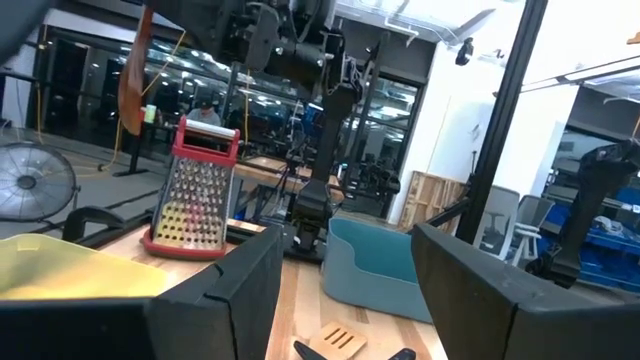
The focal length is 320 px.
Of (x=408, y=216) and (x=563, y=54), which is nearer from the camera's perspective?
(x=563, y=54)

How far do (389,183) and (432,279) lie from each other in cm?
196.2

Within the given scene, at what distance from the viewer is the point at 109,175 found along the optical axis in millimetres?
3874

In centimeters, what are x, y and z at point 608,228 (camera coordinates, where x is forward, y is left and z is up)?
(423.7, -378.7, -59.9)

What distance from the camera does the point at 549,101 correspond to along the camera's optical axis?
12.776 ft

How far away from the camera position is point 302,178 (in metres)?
2.131

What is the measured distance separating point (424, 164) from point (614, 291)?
2.970 m

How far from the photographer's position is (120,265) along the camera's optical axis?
0.410 m

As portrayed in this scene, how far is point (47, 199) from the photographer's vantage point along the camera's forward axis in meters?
2.274

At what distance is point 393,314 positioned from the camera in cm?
60.2

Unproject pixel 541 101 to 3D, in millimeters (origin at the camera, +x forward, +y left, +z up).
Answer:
(3892, -2661, 991)

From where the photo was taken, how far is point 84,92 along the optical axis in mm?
4433

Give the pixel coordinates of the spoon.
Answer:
[134, 69]

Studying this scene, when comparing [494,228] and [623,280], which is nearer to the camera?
[494,228]

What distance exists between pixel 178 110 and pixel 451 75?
12.950ft

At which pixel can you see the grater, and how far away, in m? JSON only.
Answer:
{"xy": [195, 190], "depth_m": 0.607}

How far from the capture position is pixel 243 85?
4.553 meters

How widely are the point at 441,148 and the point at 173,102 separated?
12.914 ft
